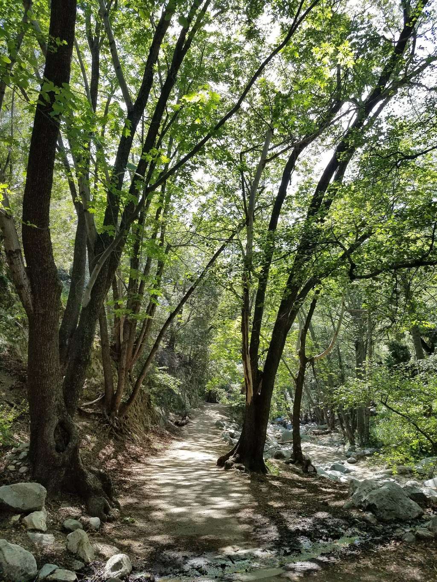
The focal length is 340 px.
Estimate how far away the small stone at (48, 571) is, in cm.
272.7
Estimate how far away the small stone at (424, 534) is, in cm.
386.5
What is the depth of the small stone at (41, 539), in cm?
314.3
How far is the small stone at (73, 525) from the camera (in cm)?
353.7
